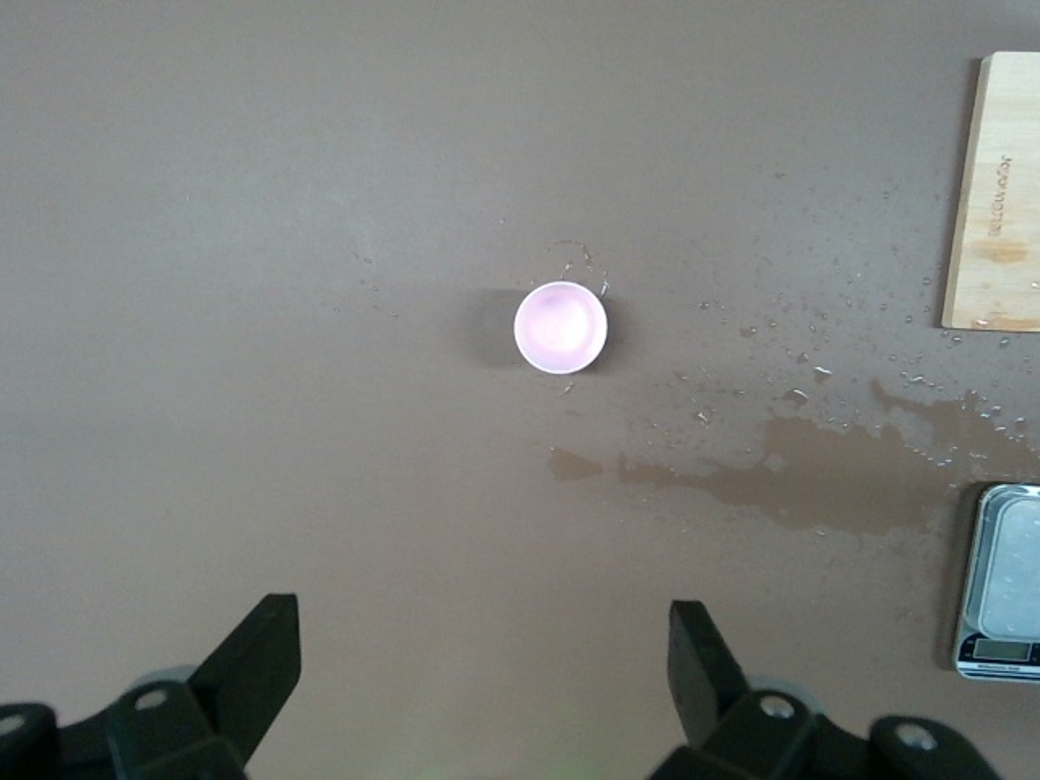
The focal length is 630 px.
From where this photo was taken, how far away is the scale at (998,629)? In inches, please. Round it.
24 inches
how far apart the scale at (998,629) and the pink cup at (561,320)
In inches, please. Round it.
20 inches
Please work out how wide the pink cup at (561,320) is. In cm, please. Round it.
8 centimetres
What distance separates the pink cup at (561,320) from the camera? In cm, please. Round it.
55 centimetres
